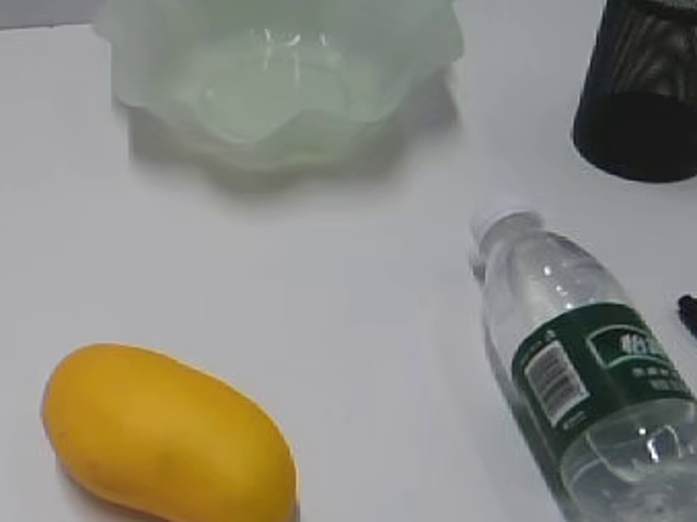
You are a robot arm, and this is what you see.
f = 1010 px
Input: From the bottle at (640, 455), in which camera directions and by how much does the mango at (151, 434) lie? Left/right, up/down, forward/back please. (in centimetres) Count right and down and forward as positive.
Output: [-18.4, -0.7, +1.2]
Input: Is the mango at (151, 434) skinnier than 8.9 cm?
Output: Yes.
